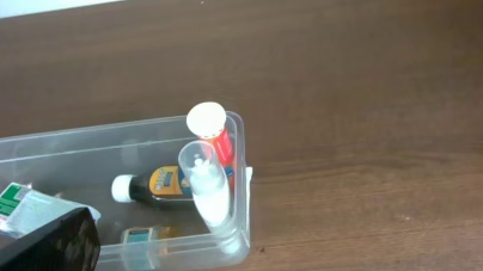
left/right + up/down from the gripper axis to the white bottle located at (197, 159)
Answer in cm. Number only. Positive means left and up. [7, -11]
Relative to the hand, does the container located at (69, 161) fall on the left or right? left
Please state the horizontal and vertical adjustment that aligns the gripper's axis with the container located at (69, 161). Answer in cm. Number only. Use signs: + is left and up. [24, -19]
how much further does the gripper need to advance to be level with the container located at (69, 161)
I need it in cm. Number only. 29
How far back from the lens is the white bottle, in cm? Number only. 31
